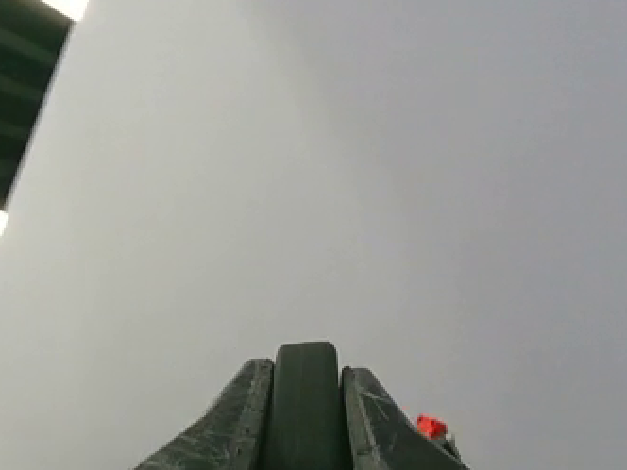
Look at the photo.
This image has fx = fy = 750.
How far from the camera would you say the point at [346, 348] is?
Looks like 0.806 m.
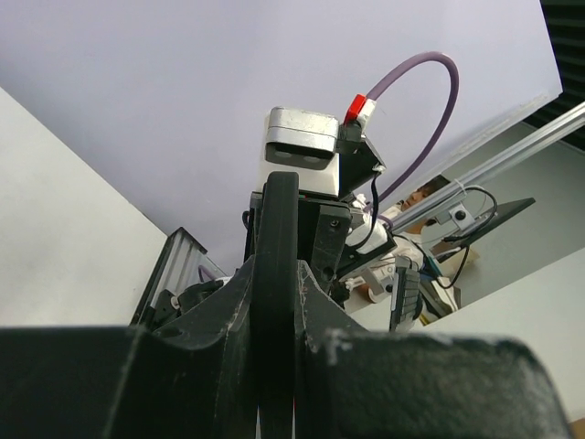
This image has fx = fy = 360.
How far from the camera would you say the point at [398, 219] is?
Looks like 0.842 m.
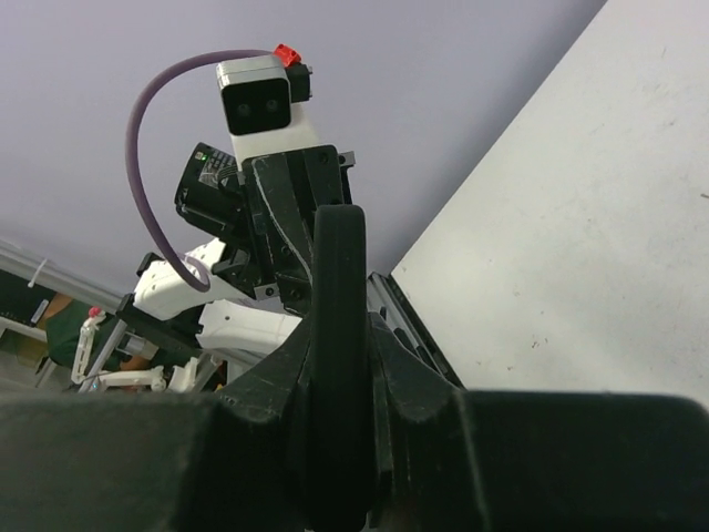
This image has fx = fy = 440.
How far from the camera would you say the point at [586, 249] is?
Looks like 0.528 m.
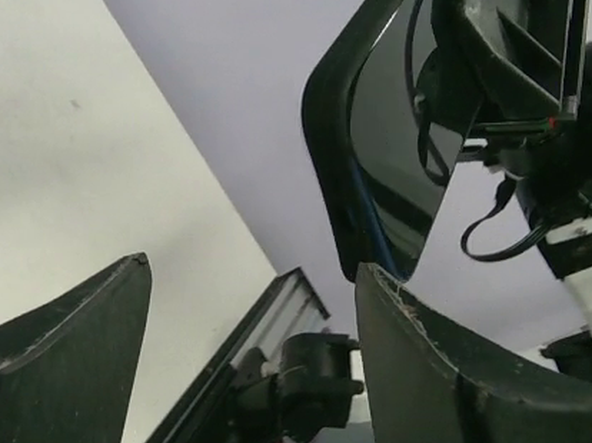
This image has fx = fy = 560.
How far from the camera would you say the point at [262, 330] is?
Looks like 0.714 m.
